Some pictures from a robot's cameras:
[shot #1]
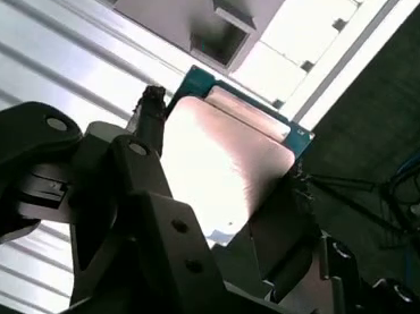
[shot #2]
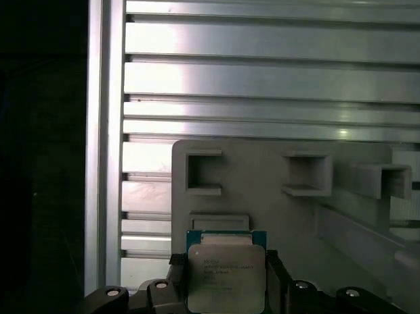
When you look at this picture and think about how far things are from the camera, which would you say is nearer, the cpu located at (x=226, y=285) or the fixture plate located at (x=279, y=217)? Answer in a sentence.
In the comparison between the cpu located at (x=226, y=285) and the fixture plate located at (x=279, y=217), the closer to the camera is the cpu.

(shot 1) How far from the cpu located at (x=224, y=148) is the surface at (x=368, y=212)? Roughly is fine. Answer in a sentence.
From the surface at (x=368, y=212) to the cpu located at (x=224, y=148) it is 114 centimeters.

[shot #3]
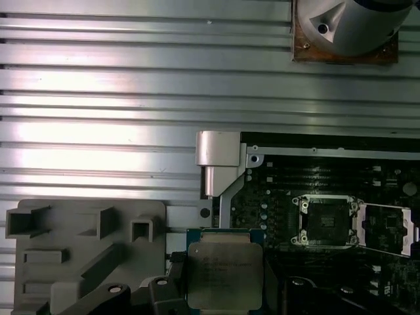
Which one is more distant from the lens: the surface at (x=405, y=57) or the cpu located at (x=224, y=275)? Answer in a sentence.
Between the cpu located at (x=224, y=275) and the surface at (x=405, y=57), the one that lies farther from the camera is the surface at (x=405, y=57).

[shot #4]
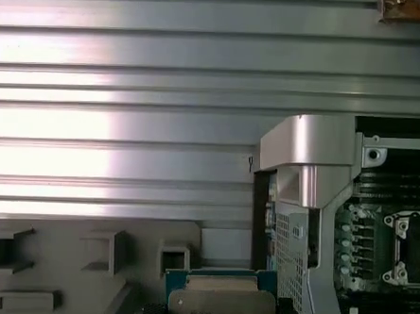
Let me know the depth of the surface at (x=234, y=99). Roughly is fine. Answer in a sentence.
In camera coordinates, the surface at (x=234, y=99) has a depth of 40 centimeters.

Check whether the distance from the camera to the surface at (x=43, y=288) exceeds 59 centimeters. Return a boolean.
False

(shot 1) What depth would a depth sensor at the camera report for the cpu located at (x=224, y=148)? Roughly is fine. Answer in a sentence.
In camera coordinates, the cpu located at (x=224, y=148) has a depth of 14 centimeters.

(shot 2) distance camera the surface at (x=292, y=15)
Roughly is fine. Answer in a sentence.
From the lens, the surface at (x=292, y=15) is about 27 centimeters away.

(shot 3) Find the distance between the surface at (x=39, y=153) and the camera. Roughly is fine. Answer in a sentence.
Seen from the camera, the surface at (x=39, y=153) lies at a depth of 39 centimeters.

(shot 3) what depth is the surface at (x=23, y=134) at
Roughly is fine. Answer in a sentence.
The surface at (x=23, y=134) appears at a camera distance of 39 centimeters.

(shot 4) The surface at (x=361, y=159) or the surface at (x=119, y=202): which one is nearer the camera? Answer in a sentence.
Out of the surface at (x=361, y=159) and the surface at (x=119, y=202), closest to the camera is the surface at (x=361, y=159).

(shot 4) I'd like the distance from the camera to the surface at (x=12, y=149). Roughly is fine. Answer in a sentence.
The surface at (x=12, y=149) is at a depth of 39 centimeters.

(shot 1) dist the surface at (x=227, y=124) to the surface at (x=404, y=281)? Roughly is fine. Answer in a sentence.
Between the surface at (x=227, y=124) and the surface at (x=404, y=281), the distance is 172 centimeters.

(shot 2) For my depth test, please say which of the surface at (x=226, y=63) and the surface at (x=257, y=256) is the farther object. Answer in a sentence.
Out of the surface at (x=226, y=63) and the surface at (x=257, y=256), the one further from the camera is the surface at (x=226, y=63).

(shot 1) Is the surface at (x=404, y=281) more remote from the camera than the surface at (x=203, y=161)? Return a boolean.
True

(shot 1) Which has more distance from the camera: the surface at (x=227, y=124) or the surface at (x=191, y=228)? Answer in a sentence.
Comparing the surface at (x=227, y=124) and the surface at (x=191, y=228), the more distant object is the surface at (x=227, y=124).

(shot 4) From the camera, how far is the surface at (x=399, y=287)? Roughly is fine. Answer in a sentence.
The z-distance from the camera to the surface at (x=399, y=287) is 37 centimeters.

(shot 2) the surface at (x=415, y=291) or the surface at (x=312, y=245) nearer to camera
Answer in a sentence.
The surface at (x=415, y=291) and the surface at (x=312, y=245) differ in depth, and the closer of them is the surface at (x=415, y=291).

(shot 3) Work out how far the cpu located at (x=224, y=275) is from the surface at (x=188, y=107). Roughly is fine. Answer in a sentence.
The segment joining the cpu located at (x=224, y=275) and the surface at (x=188, y=107) has a length of 29 centimeters.

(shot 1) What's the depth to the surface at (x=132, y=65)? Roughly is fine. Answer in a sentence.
The surface at (x=132, y=65) sits 38 centimeters from the camera.

